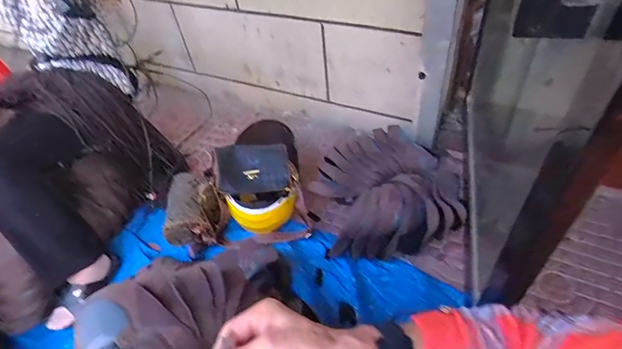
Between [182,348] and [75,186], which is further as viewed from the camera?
[75,186]

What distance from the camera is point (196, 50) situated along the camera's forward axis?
1.577 m

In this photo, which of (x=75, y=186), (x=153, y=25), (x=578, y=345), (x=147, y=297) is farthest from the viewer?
(x=153, y=25)

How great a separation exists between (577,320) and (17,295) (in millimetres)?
1203

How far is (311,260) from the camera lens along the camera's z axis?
3.502ft

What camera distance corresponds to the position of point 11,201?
3.151 ft

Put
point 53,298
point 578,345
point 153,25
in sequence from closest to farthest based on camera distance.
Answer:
point 578,345
point 53,298
point 153,25

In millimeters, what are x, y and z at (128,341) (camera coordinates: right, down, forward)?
(-216, 198, 441)

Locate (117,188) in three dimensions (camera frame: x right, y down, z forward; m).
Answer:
(-0.618, 0.047, 1.201)

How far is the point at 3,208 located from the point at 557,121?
5.602 ft

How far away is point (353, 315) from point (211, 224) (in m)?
0.491

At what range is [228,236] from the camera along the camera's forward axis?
1150mm

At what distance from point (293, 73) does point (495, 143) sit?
0.788m

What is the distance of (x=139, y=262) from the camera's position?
3.619 ft

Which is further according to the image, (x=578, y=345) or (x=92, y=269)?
(x=92, y=269)

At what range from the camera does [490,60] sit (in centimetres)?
113.0

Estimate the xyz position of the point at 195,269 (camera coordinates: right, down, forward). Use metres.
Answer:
(-0.181, 0.149, 0.583)

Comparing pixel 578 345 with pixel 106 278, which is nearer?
pixel 578 345

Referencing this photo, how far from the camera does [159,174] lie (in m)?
1.242

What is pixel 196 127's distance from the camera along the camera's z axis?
160.7cm

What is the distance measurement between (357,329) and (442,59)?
928mm

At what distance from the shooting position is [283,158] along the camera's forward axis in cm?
112.0

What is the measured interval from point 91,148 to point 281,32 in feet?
2.364
